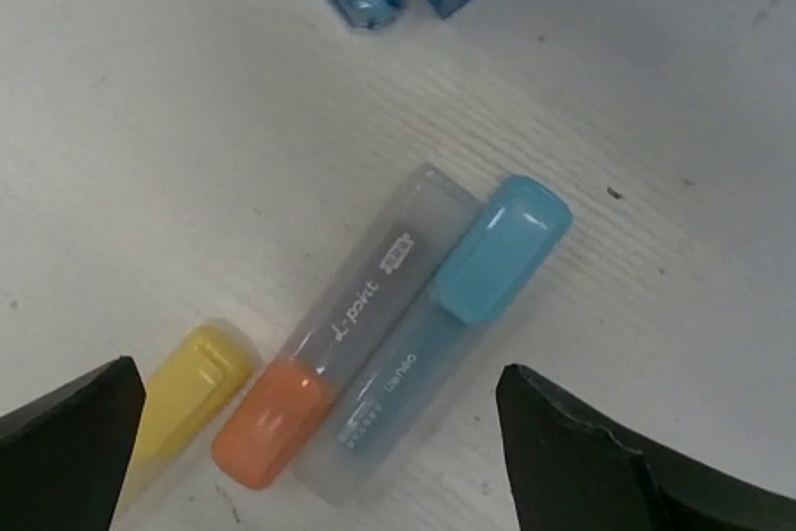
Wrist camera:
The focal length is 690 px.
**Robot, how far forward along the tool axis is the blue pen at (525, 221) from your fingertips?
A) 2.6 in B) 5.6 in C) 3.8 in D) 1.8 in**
A)

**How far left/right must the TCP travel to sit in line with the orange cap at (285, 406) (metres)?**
0.013 m left

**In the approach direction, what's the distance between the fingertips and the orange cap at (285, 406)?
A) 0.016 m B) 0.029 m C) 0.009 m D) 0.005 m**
B)

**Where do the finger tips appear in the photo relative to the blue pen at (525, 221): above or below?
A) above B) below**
B)

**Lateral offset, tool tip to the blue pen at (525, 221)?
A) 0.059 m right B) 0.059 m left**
A)

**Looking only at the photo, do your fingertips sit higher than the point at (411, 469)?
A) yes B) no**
A)

